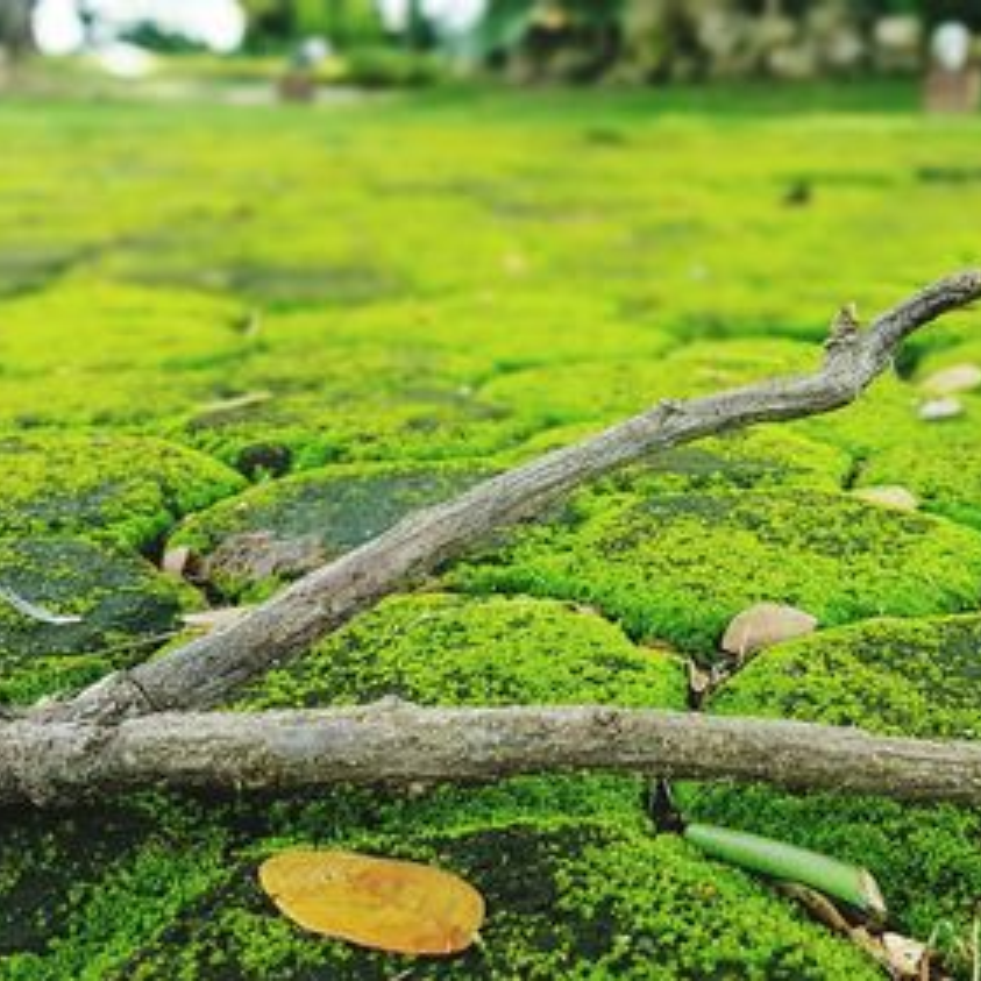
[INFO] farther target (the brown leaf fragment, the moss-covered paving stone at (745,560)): The moss-covered paving stone
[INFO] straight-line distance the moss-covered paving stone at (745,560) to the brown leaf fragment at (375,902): 7.2 in
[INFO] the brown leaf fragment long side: 1.5 in
